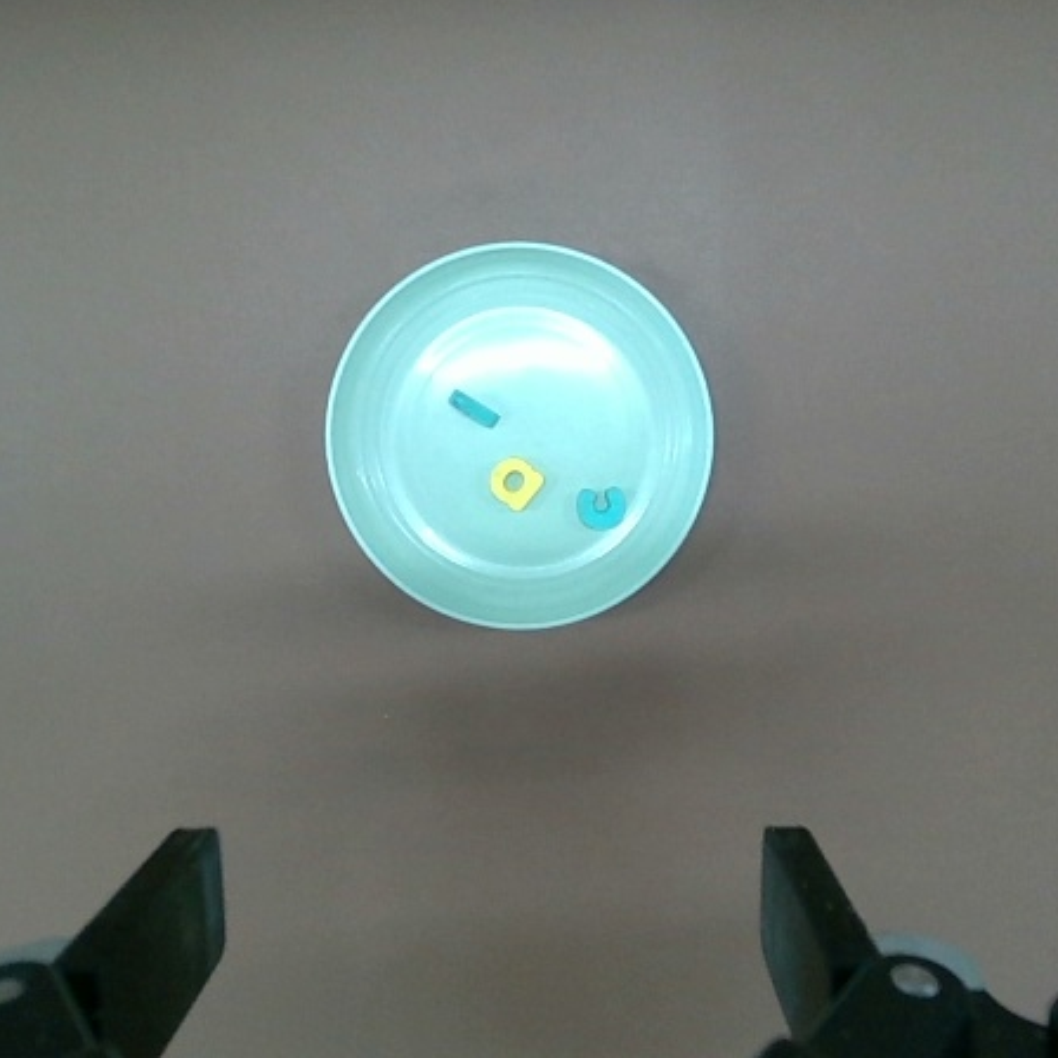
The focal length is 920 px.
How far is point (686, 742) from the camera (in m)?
0.508
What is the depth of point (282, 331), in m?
0.487
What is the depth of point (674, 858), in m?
0.515
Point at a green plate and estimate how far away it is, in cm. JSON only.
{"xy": [516, 367], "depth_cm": 48.2}
